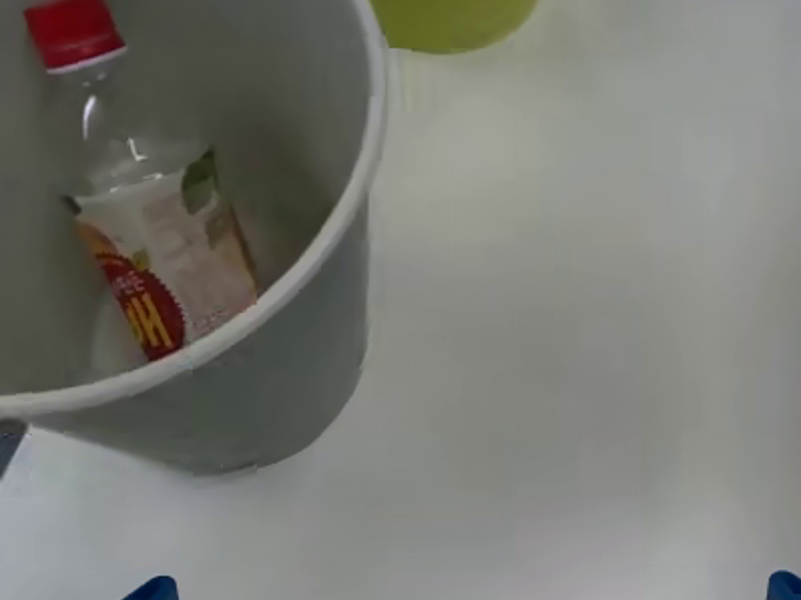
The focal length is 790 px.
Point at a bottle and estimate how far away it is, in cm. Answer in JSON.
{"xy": [159, 215], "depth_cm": 32.7}
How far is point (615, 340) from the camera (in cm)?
47.1
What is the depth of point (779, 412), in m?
0.46
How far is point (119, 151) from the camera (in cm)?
32.2
